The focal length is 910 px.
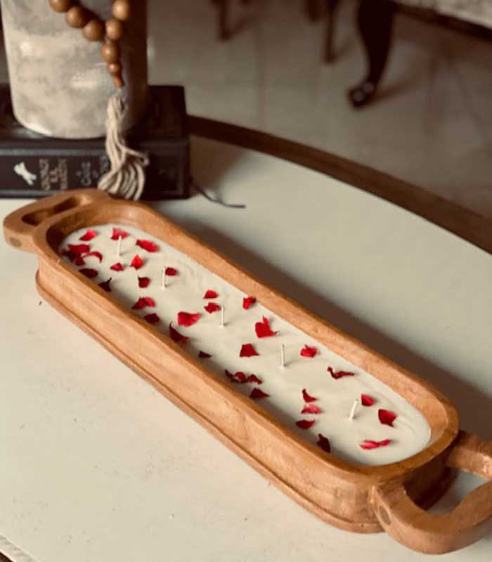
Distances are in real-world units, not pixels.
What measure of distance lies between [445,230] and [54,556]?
1.82 feet

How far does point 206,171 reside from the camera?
1.07 meters

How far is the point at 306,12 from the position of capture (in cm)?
256

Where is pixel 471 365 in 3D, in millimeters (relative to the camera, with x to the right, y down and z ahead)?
(198, 75, 802)

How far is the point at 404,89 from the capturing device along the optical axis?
88.6 inches

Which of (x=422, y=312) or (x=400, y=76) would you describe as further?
(x=400, y=76)

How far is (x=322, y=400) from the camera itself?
28.0 inches

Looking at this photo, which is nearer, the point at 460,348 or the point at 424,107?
the point at 460,348

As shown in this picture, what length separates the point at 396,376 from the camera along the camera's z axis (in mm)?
717

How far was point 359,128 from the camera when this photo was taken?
81.3 inches

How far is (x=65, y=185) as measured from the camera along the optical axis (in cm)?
98

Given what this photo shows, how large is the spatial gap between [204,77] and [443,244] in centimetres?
140

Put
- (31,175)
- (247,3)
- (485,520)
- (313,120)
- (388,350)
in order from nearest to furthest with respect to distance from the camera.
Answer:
(485,520) < (388,350) < (31,175) < (313,120) < (247,3)

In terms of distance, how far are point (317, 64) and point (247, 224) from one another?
1.46 metres

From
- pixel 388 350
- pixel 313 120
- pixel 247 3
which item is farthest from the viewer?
pixel 247 3

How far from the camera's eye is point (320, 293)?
2.90 ft

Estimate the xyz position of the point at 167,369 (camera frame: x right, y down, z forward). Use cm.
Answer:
(-6, 7, 74)

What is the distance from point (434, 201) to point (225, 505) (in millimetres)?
496

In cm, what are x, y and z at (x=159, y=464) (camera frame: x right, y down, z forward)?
(-7, 14, 69)

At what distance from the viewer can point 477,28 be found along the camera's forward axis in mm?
2455

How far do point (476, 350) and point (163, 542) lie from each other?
0.35 m

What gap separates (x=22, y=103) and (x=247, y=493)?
1.68ft

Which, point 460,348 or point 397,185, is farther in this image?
point 397,185
